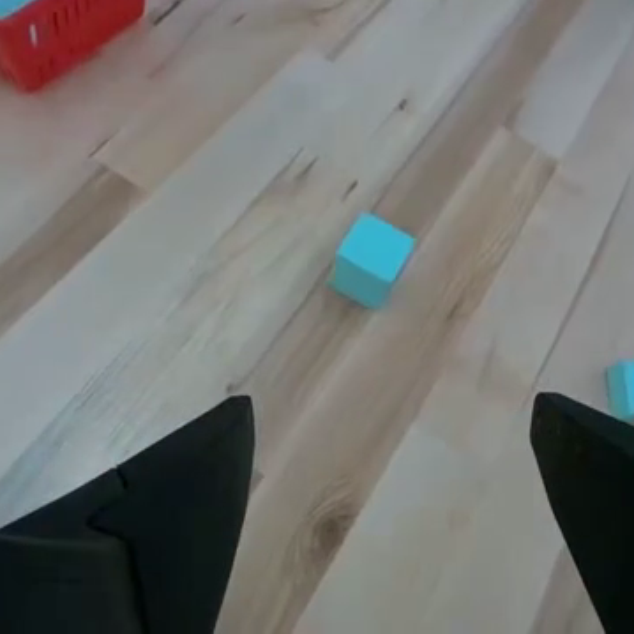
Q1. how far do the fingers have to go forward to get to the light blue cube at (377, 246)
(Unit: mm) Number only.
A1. 173

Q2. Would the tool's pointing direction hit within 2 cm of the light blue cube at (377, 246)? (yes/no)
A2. yes

